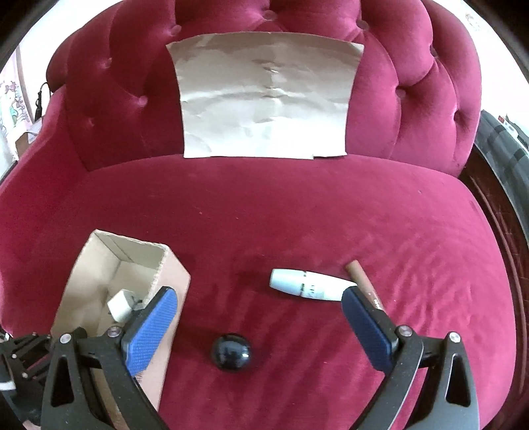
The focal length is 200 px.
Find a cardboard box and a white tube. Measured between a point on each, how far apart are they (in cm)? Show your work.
Cardboard box: pixel (111, 263), depth ≈ 21.2 cm
White tube: pixel (298, 282), depth ≈ 19.0 cm
Offset in the image plane ≈ 23.2 cm
Depth offset = 21.2 - 19.0 = 2.2 cm
Straight-line distance = sqrt(offset in the image plane^2 + depth offset^2) = sqrt(23.2^2 + 2.2^2) = 23.3 cm
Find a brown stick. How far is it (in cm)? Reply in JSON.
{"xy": [355, 271], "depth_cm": 19.9}
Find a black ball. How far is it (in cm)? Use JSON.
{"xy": [230, 351], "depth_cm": 14.4}
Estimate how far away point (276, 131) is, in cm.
33.7
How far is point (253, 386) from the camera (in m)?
0.15
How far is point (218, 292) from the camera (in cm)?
21.2
